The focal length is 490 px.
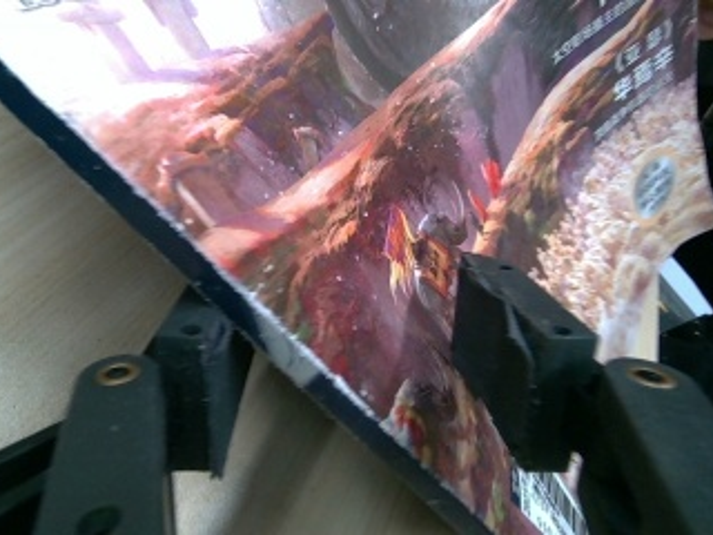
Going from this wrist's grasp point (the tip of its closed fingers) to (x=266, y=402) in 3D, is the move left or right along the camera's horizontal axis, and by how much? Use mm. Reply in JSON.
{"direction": "left", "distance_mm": 23}

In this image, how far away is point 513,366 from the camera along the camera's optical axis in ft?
0.262

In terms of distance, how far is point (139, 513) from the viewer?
0.153 ft

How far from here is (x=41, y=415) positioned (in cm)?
10.0

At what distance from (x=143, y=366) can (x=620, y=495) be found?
0.068 meters

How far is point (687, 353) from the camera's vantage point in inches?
11.74

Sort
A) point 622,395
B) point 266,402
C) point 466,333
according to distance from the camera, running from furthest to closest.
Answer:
1. point 266,402
2. point 466,333
3. point 622,395

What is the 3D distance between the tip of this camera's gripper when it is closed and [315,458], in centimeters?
4.1

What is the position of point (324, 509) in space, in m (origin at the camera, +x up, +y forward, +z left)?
(-0.057, 0.113, 0.008)

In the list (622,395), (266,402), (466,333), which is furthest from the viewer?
(266,402)

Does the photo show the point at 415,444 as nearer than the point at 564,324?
No

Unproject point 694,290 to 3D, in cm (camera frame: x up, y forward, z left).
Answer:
(-6.5, 141.4, -92.8)

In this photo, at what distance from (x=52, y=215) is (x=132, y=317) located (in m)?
0.037

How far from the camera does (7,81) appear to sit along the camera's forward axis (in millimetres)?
68

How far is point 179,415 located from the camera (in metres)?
0.071

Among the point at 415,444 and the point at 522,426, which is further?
the point at 415,444

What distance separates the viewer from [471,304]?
0.312 ft

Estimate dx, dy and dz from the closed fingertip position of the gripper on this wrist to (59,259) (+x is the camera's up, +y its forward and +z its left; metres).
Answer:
(0.010, 0.005, 0.077)

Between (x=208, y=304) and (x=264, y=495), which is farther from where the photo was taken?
(x=264, y=495)

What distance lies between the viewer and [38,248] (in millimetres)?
118

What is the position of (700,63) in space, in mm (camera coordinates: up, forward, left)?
(87, 218, -145)

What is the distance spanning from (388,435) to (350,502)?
0.097 ft

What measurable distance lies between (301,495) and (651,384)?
7.8cm

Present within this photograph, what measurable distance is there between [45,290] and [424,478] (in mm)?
101

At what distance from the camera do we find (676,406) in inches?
2.57

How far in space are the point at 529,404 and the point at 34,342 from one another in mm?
106
